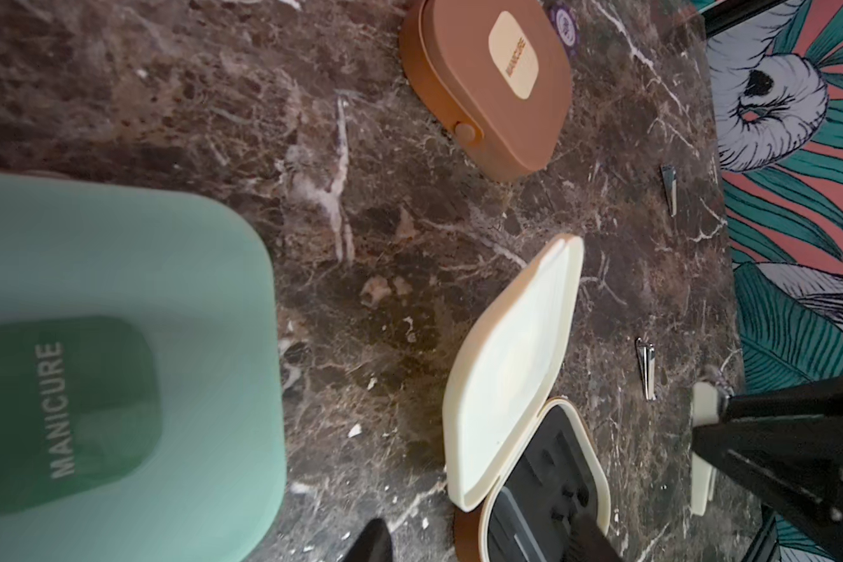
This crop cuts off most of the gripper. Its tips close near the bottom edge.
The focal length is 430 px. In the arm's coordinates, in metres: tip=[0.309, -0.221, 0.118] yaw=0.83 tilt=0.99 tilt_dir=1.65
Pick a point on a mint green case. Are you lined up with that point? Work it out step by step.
Mint green case: pixel (74, 388)
Spot straight below the gripper: (286, 474)
Error right in the picture ≈ -0.064 m
Error up in the picture ≈ 0.030 m
Picture right, in the arm's axes = (cos(yaw), sin(yaw)) = (cos(0.83), sin(0.83)) = (0.675, 0.738)
Picture up, in the arm's axes = (-sin(yaw), cos(yaw)) = (-0.738, 0.675)
Move = error right × picture right + error up × picture up = -0.064 × (0.675, 0.738) + 0.030 × (-0.738, 0.675) = (-0.065, -0.027) m
New position = tip + move = (0.309, -0.221) + (-0.065, -0.027) = (0.244, -0.248) m
Distance to move = √((-0.065)² + (-0.027)²) = 0.070 m
Lined up (within 0.02 m)? 0.070 ≥ 0.02, so no
